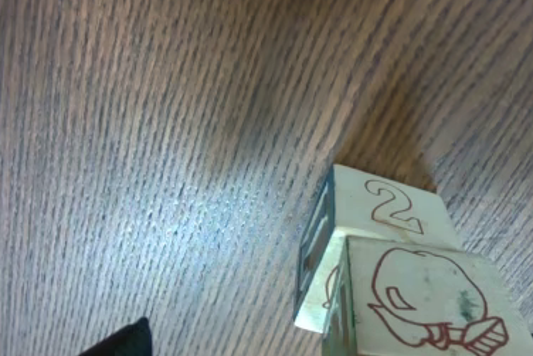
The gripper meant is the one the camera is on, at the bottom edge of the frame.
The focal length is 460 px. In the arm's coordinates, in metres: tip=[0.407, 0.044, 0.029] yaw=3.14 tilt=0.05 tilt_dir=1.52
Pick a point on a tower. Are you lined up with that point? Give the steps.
Tower: at (423, 295)
Spot straight below the gripper: (325, 322)
Error right in the picture ≈ 0.017 m
Error up in the picture ≈ 0.020 m
Picture right, in the arm's axes = (cos(yaw), sin(yaw)) = (cos(3.14), sin(3.14)) = (-1.000, 0.002)
Picture up, in the arm's axes = (-sin(yaw), cos(yaw)) = (-0.002, -1.000)
Move = error right * picture right + error up * picture up = 0.017 * (-1.000, 0.002) + 0.020 * (-0.002, -1.000) = (-0.017, -0.020) m
Target = tip + move = (0.407, 0.044) + (-0.017, -0.020) = (0.390, 0.024) m
Length of the move = sqrt((-0.017)^2 + (-0.020)^2) = 0.026 m
Lined up (within 0.02 m)? 0.026 >= 0.02, so no
